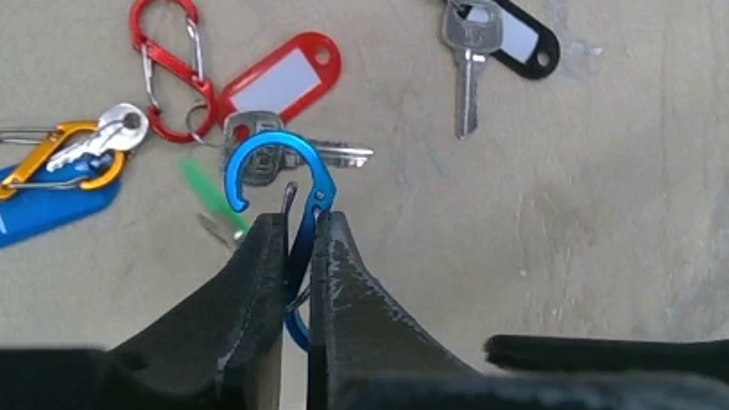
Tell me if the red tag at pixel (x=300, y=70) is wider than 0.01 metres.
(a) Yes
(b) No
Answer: (a) Yes
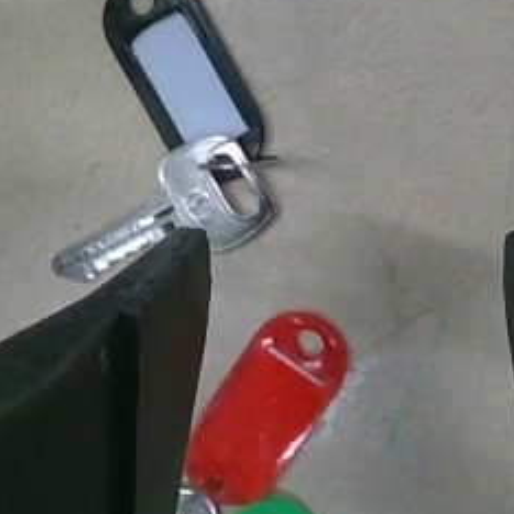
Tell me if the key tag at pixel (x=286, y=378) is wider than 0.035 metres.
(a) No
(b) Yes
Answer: (a) No
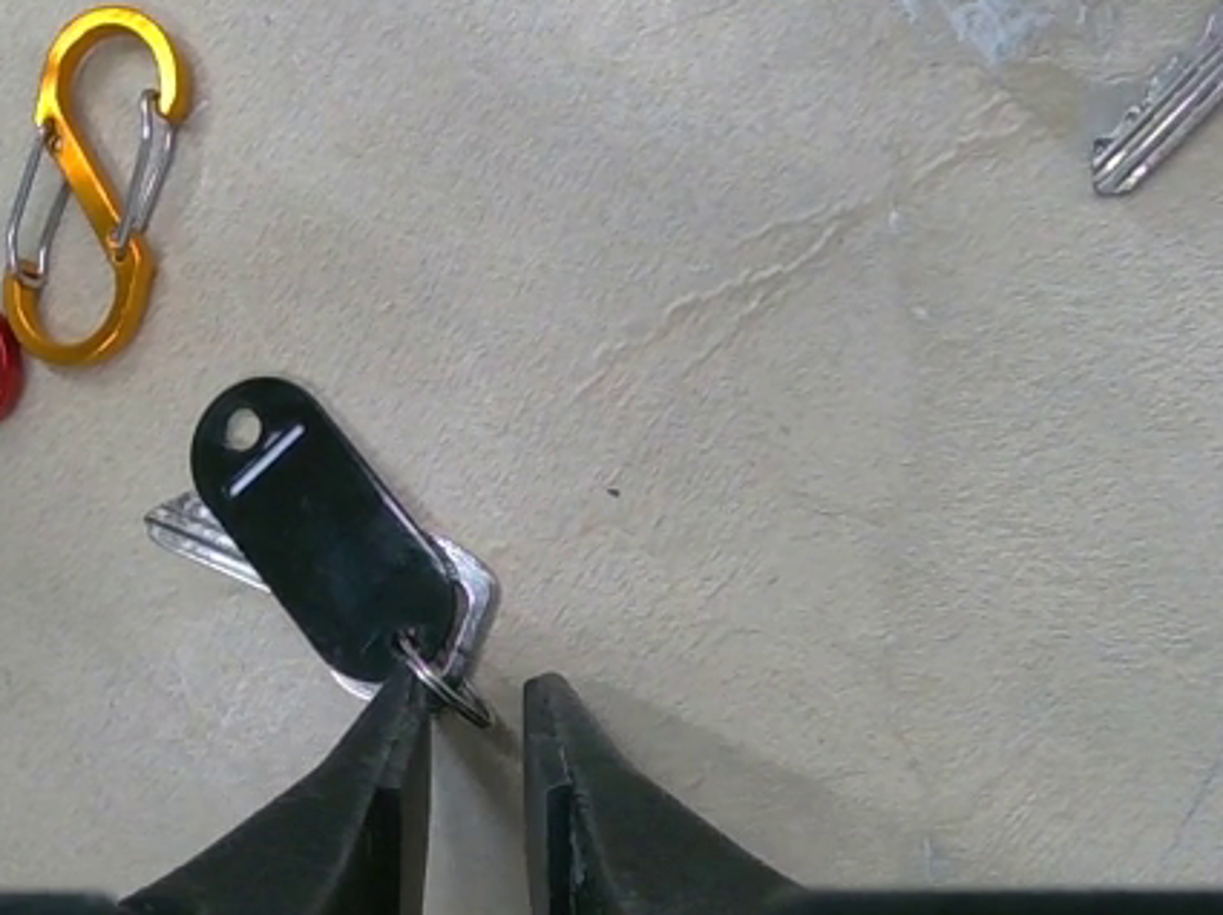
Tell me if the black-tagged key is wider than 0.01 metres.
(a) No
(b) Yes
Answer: (b) Yes
